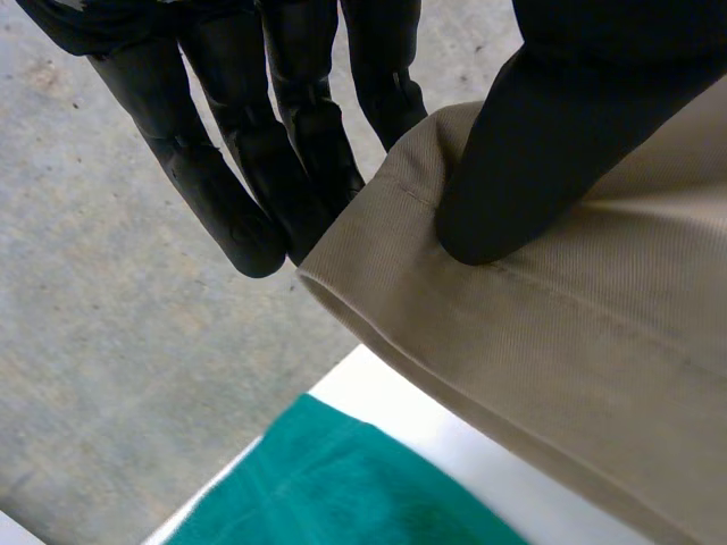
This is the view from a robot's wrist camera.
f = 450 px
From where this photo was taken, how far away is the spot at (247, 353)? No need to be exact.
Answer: The range from the camera to the spot at (247, 353) is 498mm.
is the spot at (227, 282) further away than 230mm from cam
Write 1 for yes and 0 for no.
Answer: 1
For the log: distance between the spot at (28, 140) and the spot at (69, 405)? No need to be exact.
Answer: The 3D distance between the spot at (28, 140) and the spot at (69, 405) comes to 268mm.
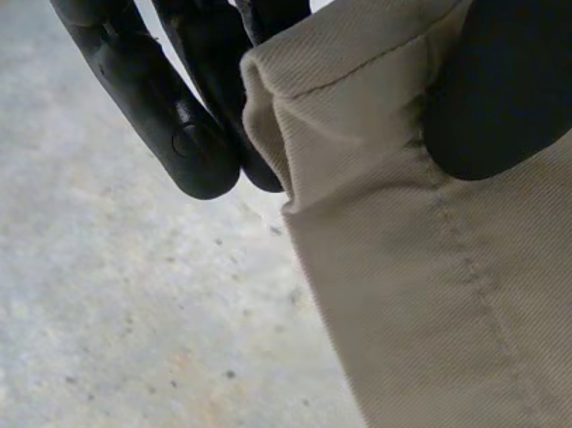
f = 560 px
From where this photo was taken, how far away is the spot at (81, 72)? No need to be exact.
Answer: The range from the camera to the spot at (81, 72) is 966mm.
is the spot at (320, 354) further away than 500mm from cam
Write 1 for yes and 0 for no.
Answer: 1
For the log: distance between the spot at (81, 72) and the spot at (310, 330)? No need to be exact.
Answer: The 3D distance between the spot at (81, 72) and the spot at (310, 330) comes to 610mm.
